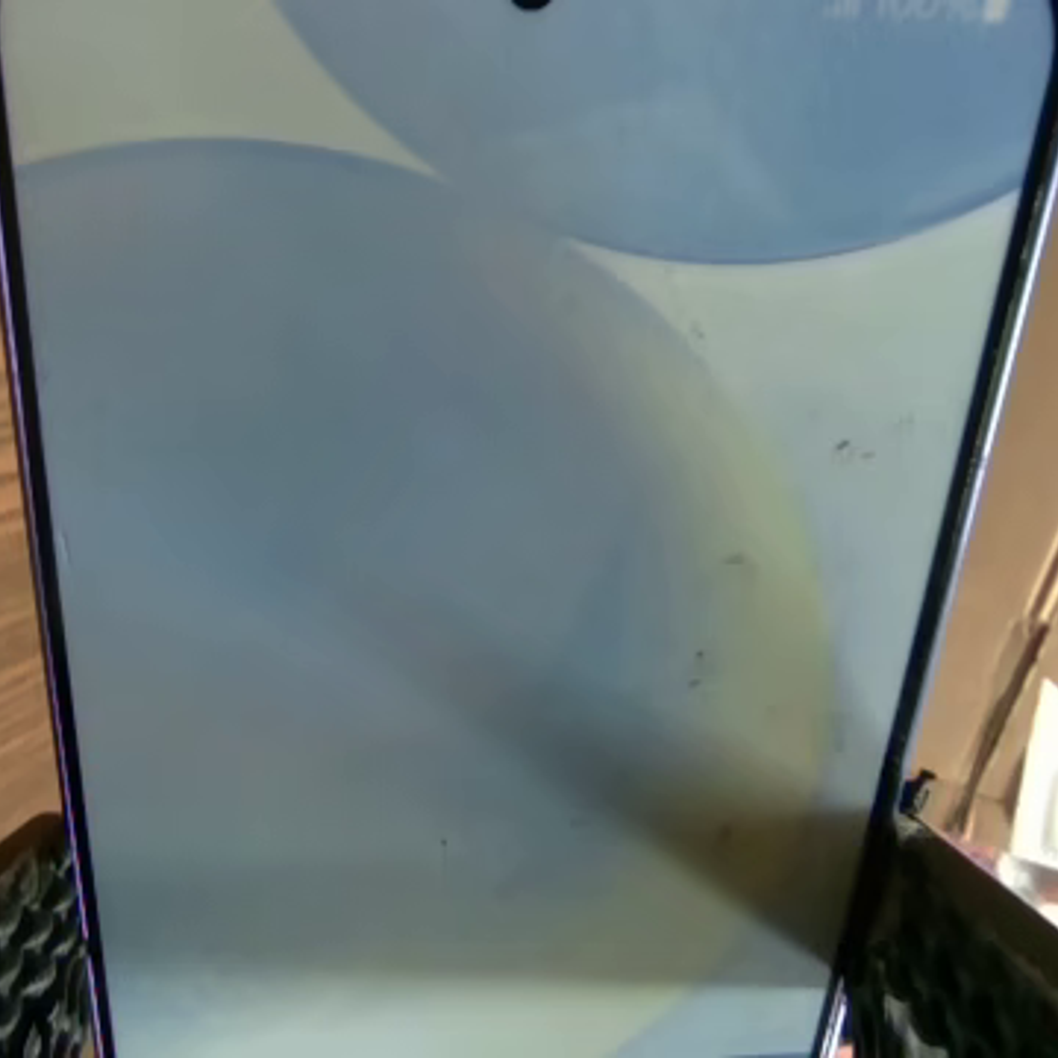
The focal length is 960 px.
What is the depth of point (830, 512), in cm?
7.3
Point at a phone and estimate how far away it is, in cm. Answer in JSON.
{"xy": [518, 289], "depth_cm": 6.8}
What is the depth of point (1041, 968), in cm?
6.3
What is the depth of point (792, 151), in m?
0.064
